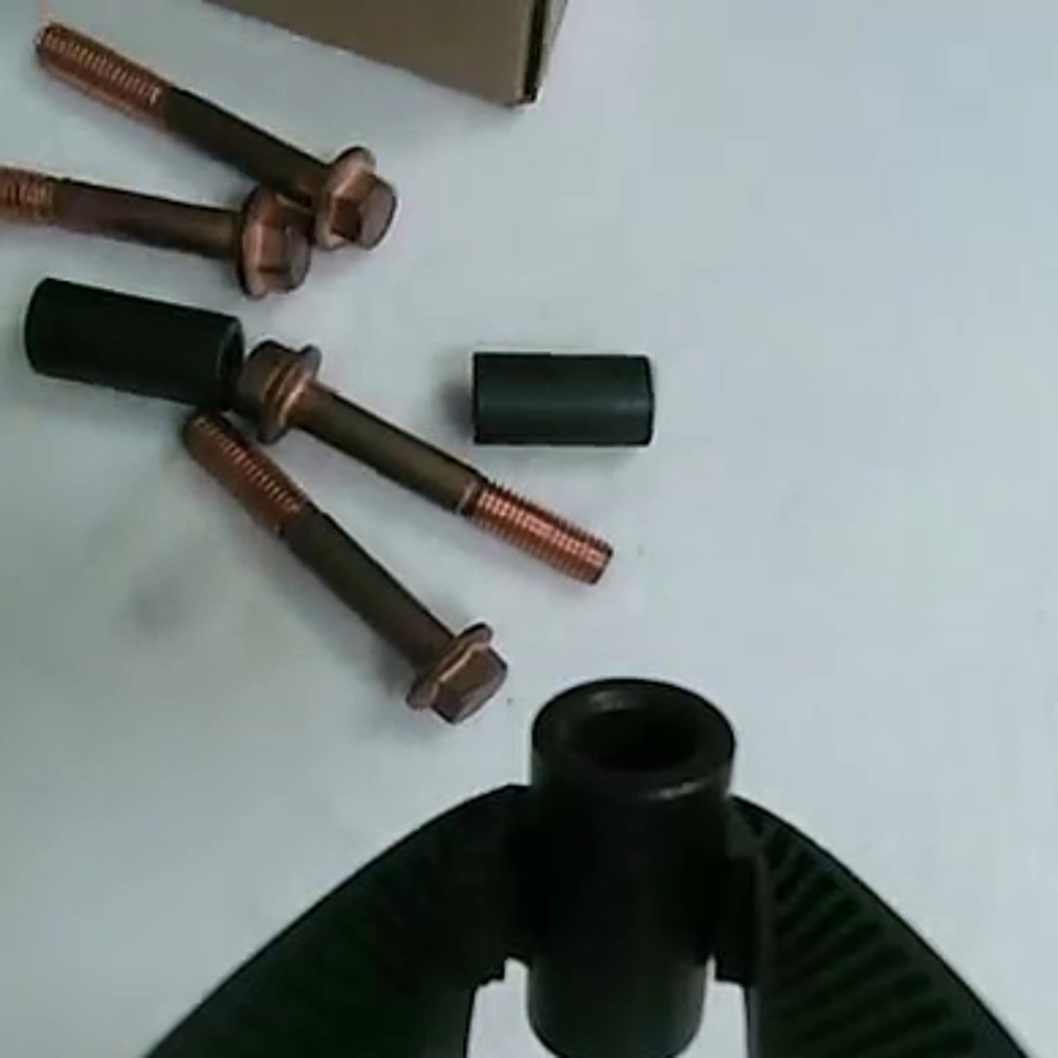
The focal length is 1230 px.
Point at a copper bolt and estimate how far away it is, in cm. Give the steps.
Pixel: (284, 396)
Edges: (243, 365), (527, 553)
Span in pixels = sqrt((527 - 243)**2 + (553 - 365)**2) = 341 px
Physical span ~ 6.0 cm
Distance = focal length * physical span / span in pixels = 1230 * 6.0 / 341 = 21.6 cm
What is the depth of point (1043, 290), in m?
0.266
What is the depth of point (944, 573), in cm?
25.0
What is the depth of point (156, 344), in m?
0.216
